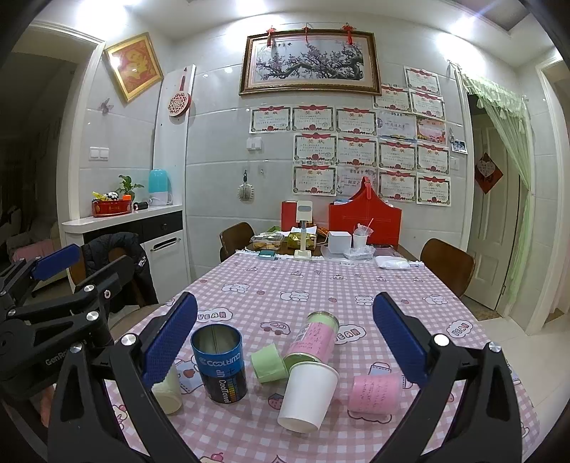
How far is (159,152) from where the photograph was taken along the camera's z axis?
4.879 feet

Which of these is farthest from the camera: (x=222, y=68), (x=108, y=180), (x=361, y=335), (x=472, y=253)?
(x=472, y=253)

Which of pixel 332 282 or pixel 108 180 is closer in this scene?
pixel 332 282

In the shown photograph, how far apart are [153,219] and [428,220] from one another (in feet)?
5.928

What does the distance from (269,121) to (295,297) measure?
118.6cm

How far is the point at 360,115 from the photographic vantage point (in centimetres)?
120.4

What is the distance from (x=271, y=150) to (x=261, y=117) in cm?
25.5

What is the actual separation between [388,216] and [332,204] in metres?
0.315

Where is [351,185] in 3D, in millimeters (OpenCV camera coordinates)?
(418, -292, 1307)

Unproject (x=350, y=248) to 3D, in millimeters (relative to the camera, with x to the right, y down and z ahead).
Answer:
(299, 74, 960)

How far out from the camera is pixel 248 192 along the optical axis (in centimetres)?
144.8

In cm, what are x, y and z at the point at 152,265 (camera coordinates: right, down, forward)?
(-85.7, 22.1, 124.0)

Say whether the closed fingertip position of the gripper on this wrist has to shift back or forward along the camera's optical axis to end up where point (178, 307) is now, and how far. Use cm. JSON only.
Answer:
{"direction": "back", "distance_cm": 3.9}

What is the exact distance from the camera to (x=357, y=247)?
0.982 meters

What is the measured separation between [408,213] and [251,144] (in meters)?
1.126

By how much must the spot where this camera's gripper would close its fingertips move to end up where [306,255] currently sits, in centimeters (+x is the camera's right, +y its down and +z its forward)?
(9.5, 6.2, 80.1)

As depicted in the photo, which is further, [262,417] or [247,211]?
[247,211]

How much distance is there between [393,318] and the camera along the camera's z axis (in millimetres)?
86

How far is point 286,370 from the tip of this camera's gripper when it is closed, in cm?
22.2

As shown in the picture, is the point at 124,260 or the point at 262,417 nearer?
the point at 124,260

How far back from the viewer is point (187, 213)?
157.0 centimetres

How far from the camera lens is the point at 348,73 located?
3.741ft

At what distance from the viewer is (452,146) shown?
3.603 feet

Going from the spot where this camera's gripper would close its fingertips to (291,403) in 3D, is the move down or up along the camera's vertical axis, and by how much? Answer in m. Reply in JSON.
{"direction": "down", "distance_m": 0.169}

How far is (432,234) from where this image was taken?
1.247m

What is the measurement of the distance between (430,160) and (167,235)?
6.125 ft

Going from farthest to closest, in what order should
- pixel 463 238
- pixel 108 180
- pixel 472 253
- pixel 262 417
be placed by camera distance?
pixel 472 253 > pixel 463 238 > pixel 108 180 > pixel 262 417
